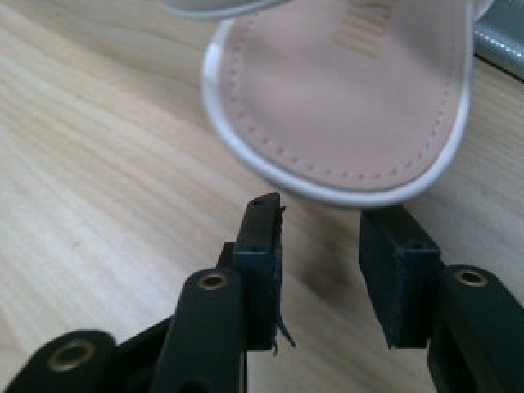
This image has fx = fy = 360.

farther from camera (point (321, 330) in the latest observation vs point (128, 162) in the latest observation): point (128, 162) in the latest observation
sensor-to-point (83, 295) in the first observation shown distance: 13.0 centimetres
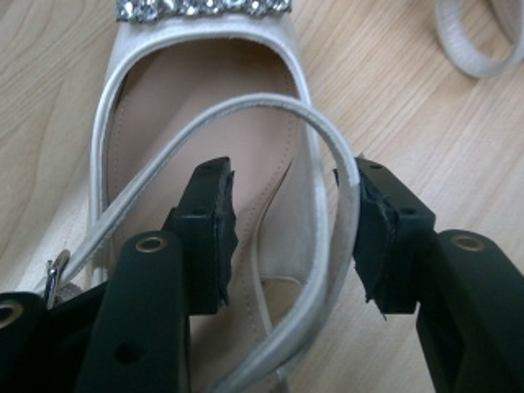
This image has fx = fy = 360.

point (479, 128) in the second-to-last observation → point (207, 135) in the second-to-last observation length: 10.2 centimetres
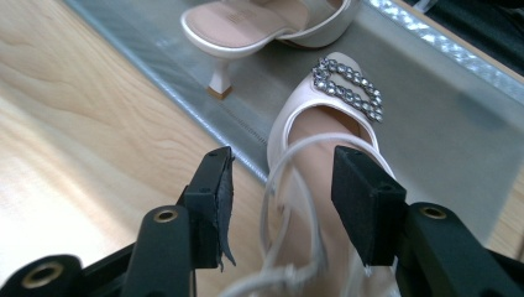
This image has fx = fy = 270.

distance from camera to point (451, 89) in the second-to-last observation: 15.5 centimetres
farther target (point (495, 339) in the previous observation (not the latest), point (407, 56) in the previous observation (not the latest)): point (407, 56) in the previous observation (not the latest)
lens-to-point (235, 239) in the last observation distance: 18.2 centimetres
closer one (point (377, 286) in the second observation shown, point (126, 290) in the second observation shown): point (126, 290) in the second observation shown
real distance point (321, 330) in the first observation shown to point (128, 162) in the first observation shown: 9.4 centimetres
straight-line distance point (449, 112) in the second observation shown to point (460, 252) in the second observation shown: 10.4 centimetres
